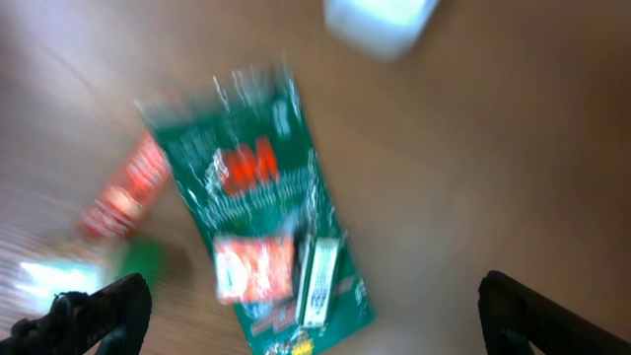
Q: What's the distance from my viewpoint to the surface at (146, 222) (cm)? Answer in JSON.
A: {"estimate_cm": 30.8}
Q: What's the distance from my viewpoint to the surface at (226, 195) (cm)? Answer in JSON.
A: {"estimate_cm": 31.0}
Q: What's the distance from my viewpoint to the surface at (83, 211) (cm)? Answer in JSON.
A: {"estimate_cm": 29.5}
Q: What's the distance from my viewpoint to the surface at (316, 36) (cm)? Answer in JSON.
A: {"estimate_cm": 32.8}
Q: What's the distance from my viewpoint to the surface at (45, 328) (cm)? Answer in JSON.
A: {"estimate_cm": 6.3}
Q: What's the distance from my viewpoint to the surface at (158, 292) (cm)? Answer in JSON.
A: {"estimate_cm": 31.6}
